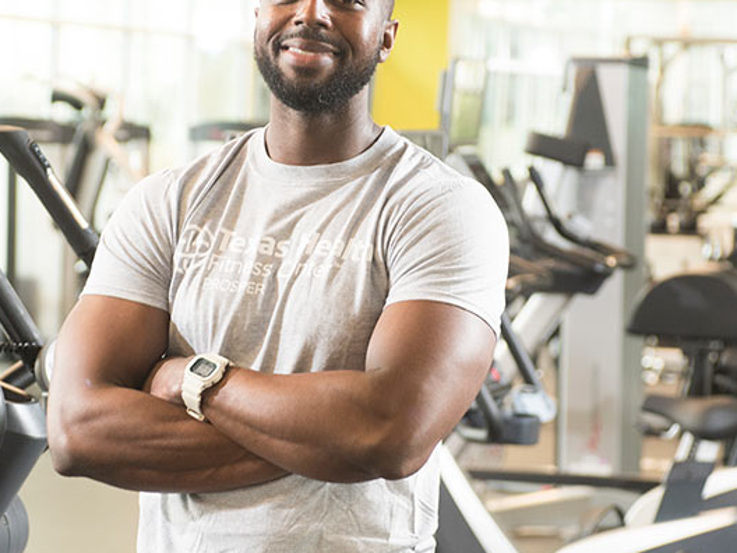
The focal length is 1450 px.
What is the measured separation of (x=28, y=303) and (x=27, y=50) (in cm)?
192

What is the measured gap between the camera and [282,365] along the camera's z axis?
4.85ft

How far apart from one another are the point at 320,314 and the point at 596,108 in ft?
15.1

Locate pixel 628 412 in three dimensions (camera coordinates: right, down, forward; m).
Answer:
(1.06, 0.56, 5.97)

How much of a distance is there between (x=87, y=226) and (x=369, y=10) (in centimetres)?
84

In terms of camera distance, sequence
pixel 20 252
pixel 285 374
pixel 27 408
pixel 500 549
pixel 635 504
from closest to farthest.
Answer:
1. pixel 285 374
2. pixel 27 408
3. pixel 500 549
4. pixel 635 504
5. pixel 20 252

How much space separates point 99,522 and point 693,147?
7.84 metres

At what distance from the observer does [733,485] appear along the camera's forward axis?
4.24 m

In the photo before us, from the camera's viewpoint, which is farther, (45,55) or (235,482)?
(45,55)

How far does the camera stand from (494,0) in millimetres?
14798

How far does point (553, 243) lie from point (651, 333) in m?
0.66

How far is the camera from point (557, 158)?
221 inches

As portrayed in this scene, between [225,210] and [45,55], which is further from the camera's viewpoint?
[45,55]

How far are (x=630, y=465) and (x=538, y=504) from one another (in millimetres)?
758

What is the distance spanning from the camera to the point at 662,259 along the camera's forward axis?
11632 mm

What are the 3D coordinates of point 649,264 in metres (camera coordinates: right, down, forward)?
(2.05, -0.08, 10.68)

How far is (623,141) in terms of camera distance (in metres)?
5.90

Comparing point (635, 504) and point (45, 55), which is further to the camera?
point (45, 55)

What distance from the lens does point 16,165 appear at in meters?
2.21

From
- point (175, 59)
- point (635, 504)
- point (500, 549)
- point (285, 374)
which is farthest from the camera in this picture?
point (175, 59)

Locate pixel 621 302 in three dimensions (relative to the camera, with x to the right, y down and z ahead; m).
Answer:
(1.03, 0.11, 5.93)

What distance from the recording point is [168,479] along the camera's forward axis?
1464 mm

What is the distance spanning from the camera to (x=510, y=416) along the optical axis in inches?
136
